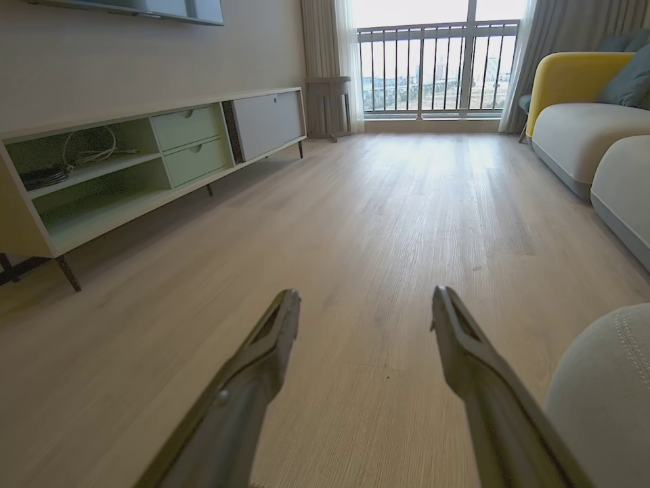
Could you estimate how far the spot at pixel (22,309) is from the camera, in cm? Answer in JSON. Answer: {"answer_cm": 116.8}
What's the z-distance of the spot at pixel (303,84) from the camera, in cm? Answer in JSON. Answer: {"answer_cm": 337.1}
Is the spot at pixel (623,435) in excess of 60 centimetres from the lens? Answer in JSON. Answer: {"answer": false}
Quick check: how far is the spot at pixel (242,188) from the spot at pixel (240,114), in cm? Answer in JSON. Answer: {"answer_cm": 45.3}
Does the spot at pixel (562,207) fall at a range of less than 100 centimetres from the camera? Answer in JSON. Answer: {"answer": false}
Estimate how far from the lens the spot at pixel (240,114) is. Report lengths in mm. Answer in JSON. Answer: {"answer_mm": 1878}
